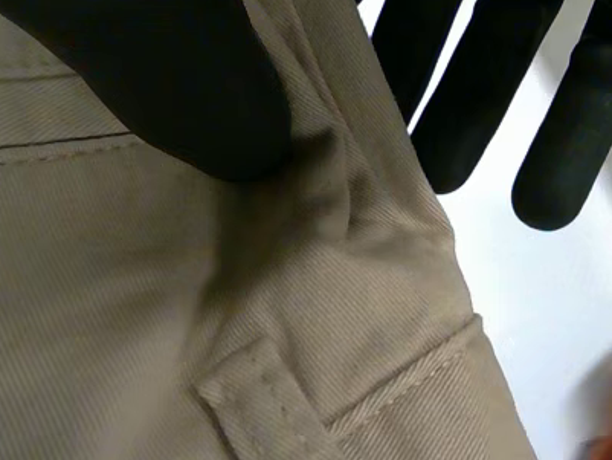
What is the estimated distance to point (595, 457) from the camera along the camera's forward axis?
0.313m

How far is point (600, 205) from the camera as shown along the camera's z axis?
536mm

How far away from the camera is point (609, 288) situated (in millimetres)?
460

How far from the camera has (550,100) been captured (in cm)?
56.9

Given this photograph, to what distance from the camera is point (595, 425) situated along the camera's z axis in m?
0.344

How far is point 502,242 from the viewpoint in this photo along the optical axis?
1.209 ft

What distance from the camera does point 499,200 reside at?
15.45 inches

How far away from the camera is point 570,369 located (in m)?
0.356
